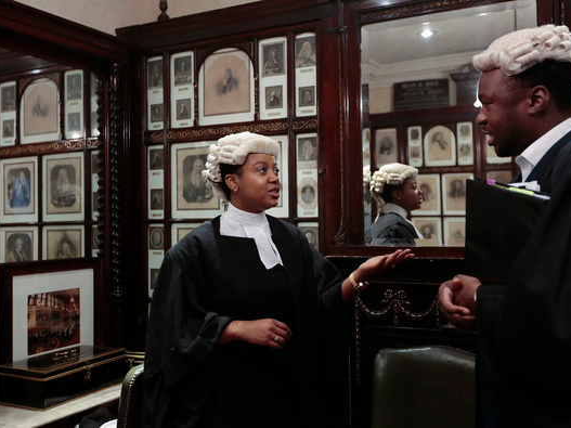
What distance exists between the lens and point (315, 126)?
10.9 feet

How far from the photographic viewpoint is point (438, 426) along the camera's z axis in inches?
91.7

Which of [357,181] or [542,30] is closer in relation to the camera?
[542,30]

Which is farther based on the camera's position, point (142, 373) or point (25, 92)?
point (25, 92)

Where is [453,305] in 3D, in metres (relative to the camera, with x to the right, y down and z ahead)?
(0.48, 0.26, 1.54)

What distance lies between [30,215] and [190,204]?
987 mm

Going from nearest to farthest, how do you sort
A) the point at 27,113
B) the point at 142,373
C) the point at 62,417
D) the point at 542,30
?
the point at 542,30, the point at 142,373, the point at 62,417, the point at 27,113

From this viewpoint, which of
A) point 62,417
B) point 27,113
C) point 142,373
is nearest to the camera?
point 142,373

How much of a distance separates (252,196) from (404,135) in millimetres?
1392

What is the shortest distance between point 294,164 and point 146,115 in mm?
1182

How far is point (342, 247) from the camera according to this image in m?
3.08

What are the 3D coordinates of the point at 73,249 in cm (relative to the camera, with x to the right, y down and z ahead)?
(-141, 24, 364)

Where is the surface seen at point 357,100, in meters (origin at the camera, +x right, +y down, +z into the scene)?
(0.41, -0.66, 3.14)

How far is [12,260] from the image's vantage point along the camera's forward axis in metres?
3.28

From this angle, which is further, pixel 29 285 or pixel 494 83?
pixel 29 285

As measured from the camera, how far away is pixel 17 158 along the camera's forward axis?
339cm

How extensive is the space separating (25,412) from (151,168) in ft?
5.61

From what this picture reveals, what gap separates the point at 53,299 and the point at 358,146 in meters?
2.09

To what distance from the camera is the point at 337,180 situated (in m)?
3.20

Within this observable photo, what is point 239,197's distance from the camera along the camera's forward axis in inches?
94.3

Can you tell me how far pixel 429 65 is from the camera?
327 cm

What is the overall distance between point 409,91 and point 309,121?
64cm

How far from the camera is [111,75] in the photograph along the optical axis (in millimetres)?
3727
